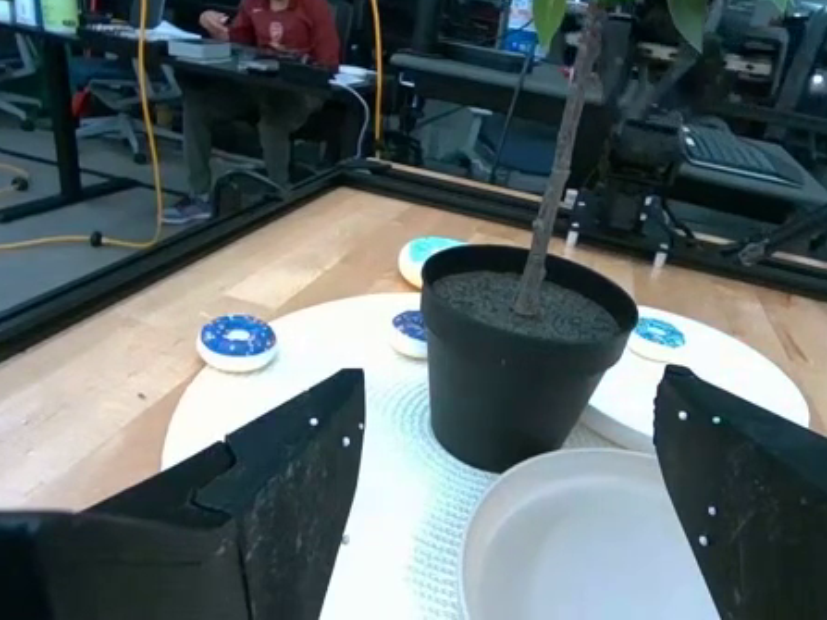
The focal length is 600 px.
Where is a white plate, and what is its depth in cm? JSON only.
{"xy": [574, 548], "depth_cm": 29.6}
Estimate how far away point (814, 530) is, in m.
0.068
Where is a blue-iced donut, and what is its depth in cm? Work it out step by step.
Location: (237, 339)
Edge pixels: (197, 343), (276, 343)
Size in pixels = 276 - 197 = 79 px
Real size ≈ 4.8 cm
Distance = focal length · real size / size in pixels = 600 · 4.8 / 79 = 36.5 cm
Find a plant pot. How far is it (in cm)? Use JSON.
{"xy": [2, 6], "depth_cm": 211.7}
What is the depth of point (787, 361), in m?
0.541
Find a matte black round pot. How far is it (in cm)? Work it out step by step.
Location: (513, 380)
Edge pixels: (428, 358), (618, 358)
Size in pixels = 618 - 428 = 190 px
Real size ≈ 10.2 cm
Distance = focal length · real size / size in pixels = 600 · 10.2 / 190 = 32.2 cm
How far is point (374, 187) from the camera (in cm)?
79.4
